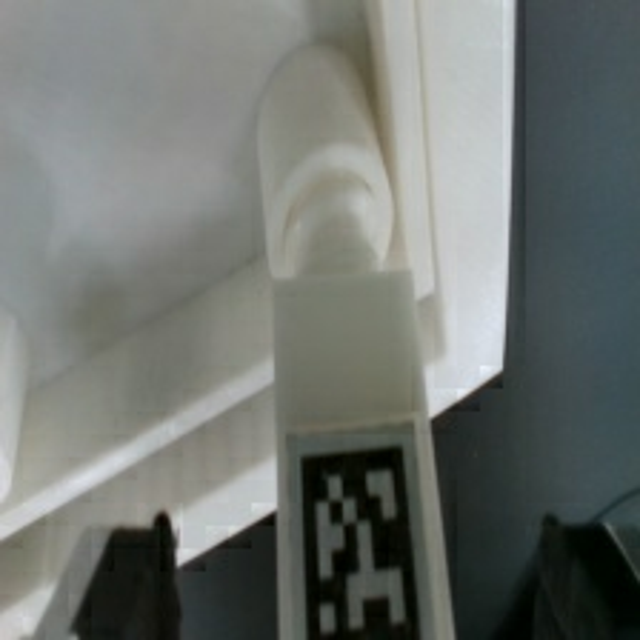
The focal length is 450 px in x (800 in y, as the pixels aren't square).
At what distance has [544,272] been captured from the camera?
0.190 m

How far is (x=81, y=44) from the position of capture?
111mm

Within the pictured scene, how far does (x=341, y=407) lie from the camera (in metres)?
0.092

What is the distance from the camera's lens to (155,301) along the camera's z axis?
0.152 m

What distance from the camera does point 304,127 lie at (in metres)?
0.111

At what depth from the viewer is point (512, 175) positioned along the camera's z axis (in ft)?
0.532

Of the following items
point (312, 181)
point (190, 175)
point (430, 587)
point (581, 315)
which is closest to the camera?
point (430, 587)

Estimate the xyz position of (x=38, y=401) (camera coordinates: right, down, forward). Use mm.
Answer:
(-100, 17, 158)

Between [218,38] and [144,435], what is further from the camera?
[144,435]

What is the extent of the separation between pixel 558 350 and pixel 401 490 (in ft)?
0.533

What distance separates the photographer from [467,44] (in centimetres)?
10.1

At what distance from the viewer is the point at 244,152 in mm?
133

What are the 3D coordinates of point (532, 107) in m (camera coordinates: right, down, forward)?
(0.069, -0.039, 0.151)

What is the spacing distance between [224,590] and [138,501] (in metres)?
0.103

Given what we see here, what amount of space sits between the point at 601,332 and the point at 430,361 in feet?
0.389

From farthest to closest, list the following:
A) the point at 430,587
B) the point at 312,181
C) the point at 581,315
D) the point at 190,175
the point at 581,315, the point at 190,175, the point at 312,181, the point at 430,587

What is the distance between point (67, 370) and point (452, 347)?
133mm

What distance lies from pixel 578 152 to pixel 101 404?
0.571 ft

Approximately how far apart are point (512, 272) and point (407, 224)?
0.084 m

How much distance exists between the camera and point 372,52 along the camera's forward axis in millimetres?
119

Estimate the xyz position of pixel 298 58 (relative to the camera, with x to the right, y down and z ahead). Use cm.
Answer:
(-0.7, -3.9, 12.1)

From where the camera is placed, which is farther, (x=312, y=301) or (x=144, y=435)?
(x=144, y=435)

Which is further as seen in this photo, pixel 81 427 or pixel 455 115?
pixel 81 427
